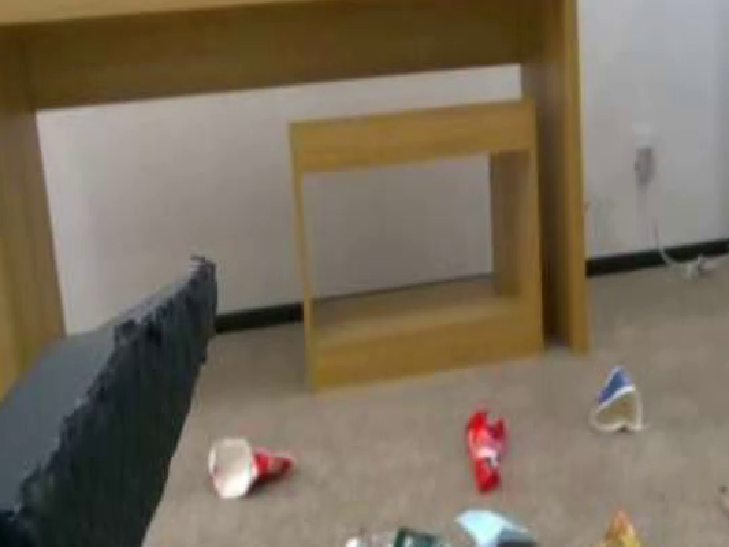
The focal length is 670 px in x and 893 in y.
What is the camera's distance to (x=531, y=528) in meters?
0.97

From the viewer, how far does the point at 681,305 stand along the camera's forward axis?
1839 mm

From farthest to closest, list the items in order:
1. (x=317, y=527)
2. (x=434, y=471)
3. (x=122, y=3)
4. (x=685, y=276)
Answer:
(x=685, y=276) → (x=122, y=3) → (x=434, y=471) → (x=317, y=527)

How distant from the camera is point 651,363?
4.835ft

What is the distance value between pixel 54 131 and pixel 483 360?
1.42 metres

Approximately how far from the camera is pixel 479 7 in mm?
1832

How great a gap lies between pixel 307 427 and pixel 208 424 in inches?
9.29

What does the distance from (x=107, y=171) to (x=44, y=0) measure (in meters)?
0.71

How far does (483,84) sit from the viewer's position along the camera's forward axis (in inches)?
86.12

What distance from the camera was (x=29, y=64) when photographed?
1.78 meters

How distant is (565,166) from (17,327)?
4.361ft

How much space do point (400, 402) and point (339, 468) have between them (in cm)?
28.5

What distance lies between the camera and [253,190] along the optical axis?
2.16 metres

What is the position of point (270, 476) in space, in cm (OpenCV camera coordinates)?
(-17.2, 28.6, 124.3)

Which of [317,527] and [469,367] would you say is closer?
[317,527]

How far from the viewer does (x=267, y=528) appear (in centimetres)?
108.4

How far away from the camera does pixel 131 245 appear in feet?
7.05

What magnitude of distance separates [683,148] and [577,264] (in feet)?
3.17

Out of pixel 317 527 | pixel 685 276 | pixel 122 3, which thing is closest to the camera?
pixel 317 527

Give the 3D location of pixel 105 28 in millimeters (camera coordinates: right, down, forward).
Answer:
(-651, -469, 1748)

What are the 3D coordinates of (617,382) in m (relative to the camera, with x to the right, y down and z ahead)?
(0.505, 0.162, 1.246)

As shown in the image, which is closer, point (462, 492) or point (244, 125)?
point (462, 492)

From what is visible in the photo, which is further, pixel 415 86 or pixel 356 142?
pixel 415 86
